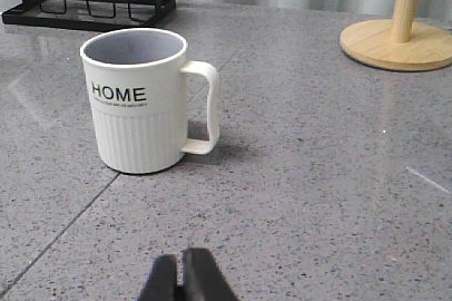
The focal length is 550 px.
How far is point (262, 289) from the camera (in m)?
0.332
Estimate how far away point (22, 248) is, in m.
0.373
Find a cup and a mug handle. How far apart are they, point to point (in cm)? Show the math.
Cup: at (136, 67), depth ≈ 39.2 cm
Mug handle: at (193, 67), depth ≈ 41.4 cm
Gap in the image plane ≈ 4.2 cm
Depth gap = 41.4 - 39.2 = 2.2 cm
Total distance = √(gap in the image plane² + depth gap²) = √(4.2² + 2.2²) = 4.7 cm
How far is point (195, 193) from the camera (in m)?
0.418
